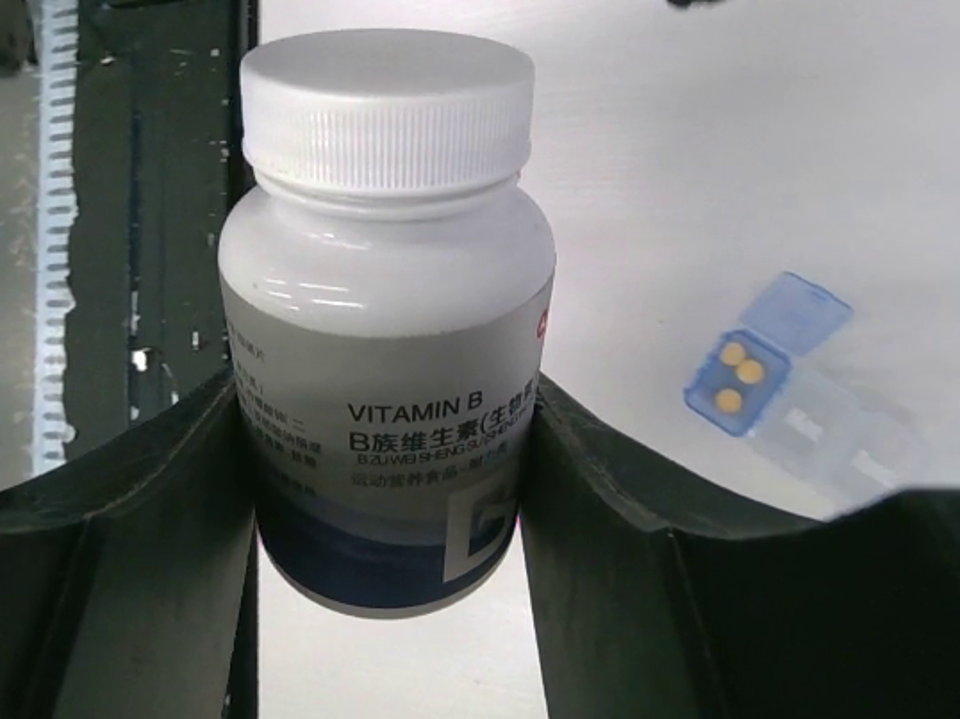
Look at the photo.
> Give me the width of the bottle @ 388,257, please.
4.5cm
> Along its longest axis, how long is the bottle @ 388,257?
9.2cm
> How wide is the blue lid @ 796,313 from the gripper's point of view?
2.9cm
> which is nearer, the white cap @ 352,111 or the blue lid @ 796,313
The white cap
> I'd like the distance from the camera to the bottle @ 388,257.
8.4cm
